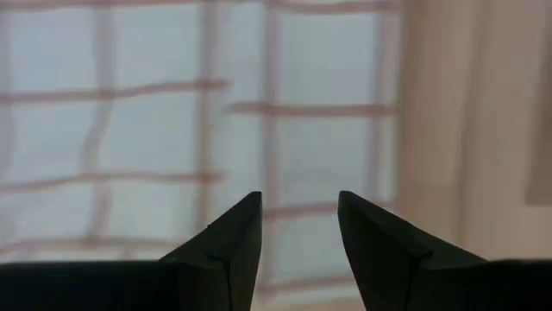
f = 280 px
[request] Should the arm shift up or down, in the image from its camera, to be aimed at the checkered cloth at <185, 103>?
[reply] up
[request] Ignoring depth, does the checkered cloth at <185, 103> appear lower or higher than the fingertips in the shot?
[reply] Higher.
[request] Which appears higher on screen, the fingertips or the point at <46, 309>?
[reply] The fingertips.
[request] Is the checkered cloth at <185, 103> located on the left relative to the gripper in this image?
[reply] Yep.
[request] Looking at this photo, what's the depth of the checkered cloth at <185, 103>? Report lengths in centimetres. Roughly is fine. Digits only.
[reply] 18
